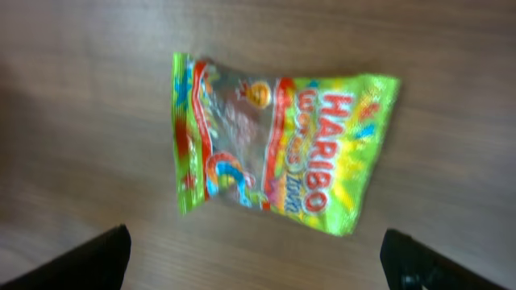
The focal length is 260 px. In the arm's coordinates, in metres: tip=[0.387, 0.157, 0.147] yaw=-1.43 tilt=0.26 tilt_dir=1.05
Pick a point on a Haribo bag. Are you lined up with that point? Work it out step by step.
Haribo bag: at (278, 136)
Where the gripper would land: (290, 138)
Error right in the image ≈ -0.012 m
Error up in the image ≈ 0.002 m
Image right, in the arm's axes = (cos(yaw), sin(yaw)) = (cos(-1.43), sin(-1.43)) = (0.140, -0.990)
Image up, in the arm's axes = (-sin(yaw), cos(yaw)) = (0.990, 0.140)
Move = error right × image right + error up × image up = -0.012 × (0.140, -0.990) + 0.002 × (0.990, 0.140) = (0.000, 0.012) m
New position = tip + move = (0.387, 0.157) + (0.000, 0.012) = (0.387, 0.169) m
Length of the move = √(0.000² + 0.012²) = 0.012 m
Lined up (within 0.02 m)? 0.012 < 0.02, so yes
